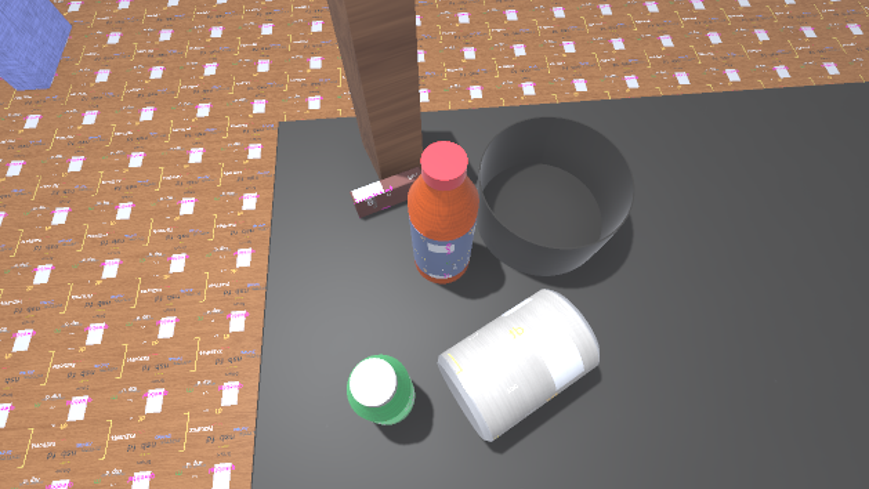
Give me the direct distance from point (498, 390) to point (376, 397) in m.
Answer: 0.087
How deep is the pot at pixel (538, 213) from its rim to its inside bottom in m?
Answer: 0.071
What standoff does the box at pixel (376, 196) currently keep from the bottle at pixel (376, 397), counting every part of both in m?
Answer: 0.151
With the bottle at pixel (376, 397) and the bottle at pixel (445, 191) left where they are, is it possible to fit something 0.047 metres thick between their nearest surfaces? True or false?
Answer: true
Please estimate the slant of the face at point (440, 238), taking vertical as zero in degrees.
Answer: 0
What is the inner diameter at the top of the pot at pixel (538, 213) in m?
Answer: 0.133
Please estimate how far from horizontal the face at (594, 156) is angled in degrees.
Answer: 88
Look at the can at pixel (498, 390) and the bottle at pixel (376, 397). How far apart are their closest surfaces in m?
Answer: 0.024
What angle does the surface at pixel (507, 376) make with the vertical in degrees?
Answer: 80
